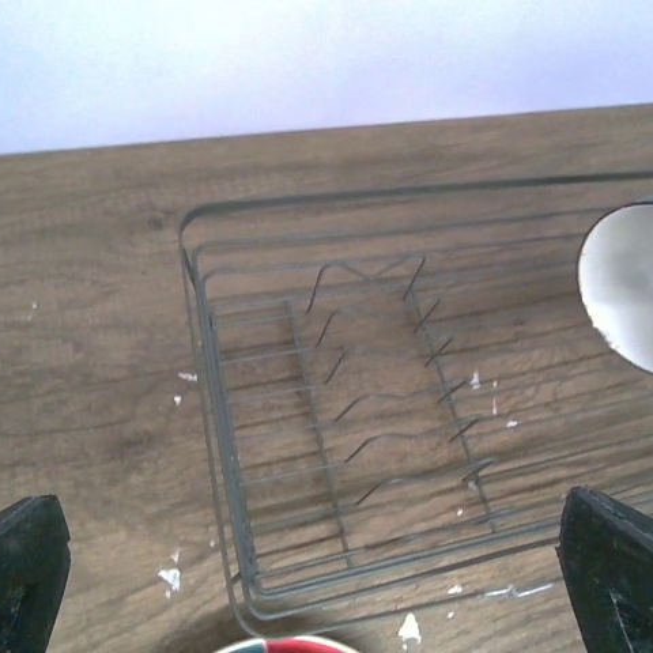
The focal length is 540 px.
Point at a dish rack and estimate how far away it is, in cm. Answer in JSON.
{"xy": [411, 387], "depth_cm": 43.3}
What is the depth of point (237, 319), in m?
0.435
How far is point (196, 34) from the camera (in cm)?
41.2
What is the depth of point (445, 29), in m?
0.466
